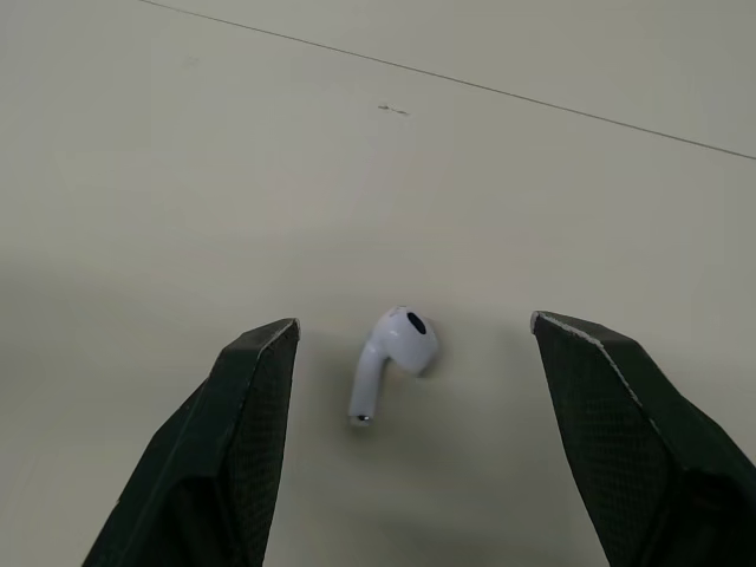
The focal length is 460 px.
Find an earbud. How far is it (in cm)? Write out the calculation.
Location: (396, 345)
Endpoints: (350, 397), (428, 320)
Span in the image = √((428 - 350)² + (397 - 320)²) = 110 px
True span ≈ 2.6 cm
Depth = focal length · true span / span in the image = 460 · 2.6 / 110 = 10.9 cm
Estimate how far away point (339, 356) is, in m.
0.111
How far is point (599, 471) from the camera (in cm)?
7.3
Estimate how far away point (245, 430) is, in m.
0.065
